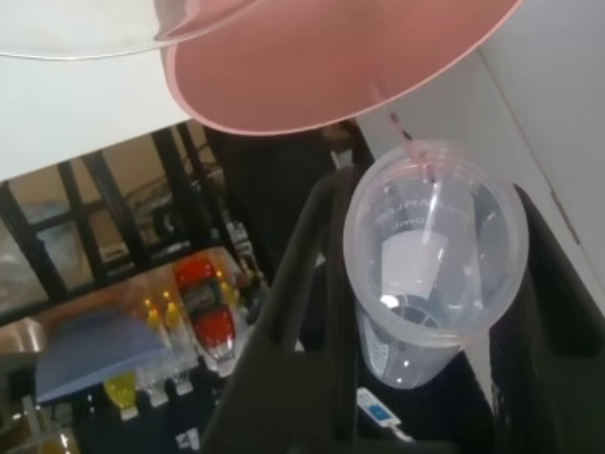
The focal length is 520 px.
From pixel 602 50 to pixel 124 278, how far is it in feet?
2.39

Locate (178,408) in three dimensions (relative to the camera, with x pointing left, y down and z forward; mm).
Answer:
(285, 427, 1288)

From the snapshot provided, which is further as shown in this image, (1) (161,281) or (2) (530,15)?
(1) (161,281)

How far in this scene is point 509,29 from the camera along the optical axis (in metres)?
0.34

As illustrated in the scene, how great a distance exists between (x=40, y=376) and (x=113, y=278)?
226 millimetres

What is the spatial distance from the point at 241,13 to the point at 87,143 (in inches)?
6.53

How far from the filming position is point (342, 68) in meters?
0.25

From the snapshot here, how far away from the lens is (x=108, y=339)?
0.96 metres

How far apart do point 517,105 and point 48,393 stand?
84.5 centimetres

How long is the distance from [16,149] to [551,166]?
1.138 feet

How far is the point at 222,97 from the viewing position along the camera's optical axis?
220 mm

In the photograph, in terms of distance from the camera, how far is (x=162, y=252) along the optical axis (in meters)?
0.86

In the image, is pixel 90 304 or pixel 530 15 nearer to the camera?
pixel 530 15

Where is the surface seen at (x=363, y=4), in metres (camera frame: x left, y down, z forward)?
(-0.030, -0.108, 0.248)

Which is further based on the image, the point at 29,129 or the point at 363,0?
the point at 29,129

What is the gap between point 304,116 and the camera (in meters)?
0.25

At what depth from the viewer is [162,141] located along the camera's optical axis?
0.88m

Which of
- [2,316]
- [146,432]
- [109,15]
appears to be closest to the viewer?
[109,15]

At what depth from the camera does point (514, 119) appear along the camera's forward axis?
0.39 metres

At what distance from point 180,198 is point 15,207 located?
24.2cm

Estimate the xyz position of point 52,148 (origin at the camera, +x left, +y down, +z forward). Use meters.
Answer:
(0.149, -0.048, 0.334)

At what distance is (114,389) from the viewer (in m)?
1.20

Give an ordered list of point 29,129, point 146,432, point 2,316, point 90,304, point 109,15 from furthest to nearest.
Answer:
point 146,432 > point 90,304 > point 2,316 > point 29,129 > point 109,15
